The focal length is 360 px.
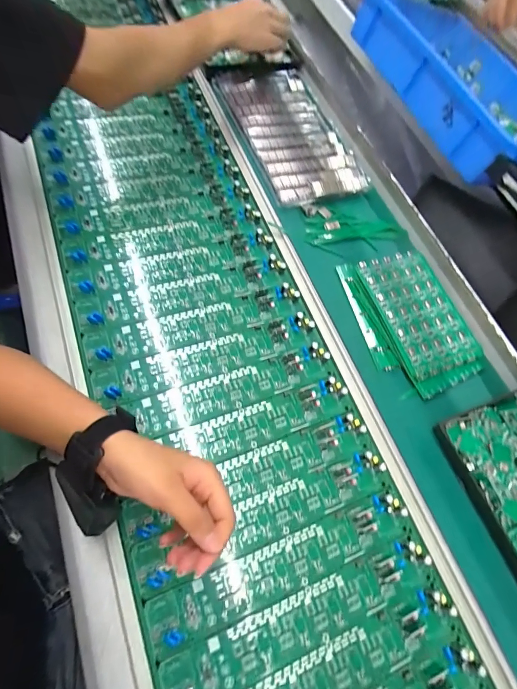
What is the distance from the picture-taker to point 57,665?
1.286 feet

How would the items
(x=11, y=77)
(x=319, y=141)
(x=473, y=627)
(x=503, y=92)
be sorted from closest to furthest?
(x=473, y=627) → (x=11, y=77) → (x=319, y=141) → (x=503, y=92)

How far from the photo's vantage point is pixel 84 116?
23.18 inches

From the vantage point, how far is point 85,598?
12.60 inches

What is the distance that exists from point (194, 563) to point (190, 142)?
60.0 cm

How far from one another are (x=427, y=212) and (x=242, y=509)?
0.578m

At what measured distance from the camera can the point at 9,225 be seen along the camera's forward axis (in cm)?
49.5

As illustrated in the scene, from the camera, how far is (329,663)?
0.332 m

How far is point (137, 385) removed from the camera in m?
0.410

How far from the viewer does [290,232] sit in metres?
0.531

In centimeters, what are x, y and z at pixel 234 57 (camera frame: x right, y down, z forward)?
(-4.4, -52.6, 65.5)

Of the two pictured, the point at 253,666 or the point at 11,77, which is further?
the point at 11,77

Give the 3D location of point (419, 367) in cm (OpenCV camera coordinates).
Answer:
(20.0, 2.9, 44.5)

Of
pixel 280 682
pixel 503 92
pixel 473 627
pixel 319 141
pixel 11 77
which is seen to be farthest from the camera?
pixel 503 92

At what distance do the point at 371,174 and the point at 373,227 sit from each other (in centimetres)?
8.8

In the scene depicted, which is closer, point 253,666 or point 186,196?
point 253,666

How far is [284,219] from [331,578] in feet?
1.503

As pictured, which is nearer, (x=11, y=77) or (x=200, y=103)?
(x=11, y=77)

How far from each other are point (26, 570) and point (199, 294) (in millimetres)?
383

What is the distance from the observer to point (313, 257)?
534mm

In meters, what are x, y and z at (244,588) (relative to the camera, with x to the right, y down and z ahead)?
(-0.014, 0.237, 0.347)

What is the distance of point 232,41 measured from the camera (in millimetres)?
556

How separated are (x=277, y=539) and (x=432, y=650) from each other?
180mm
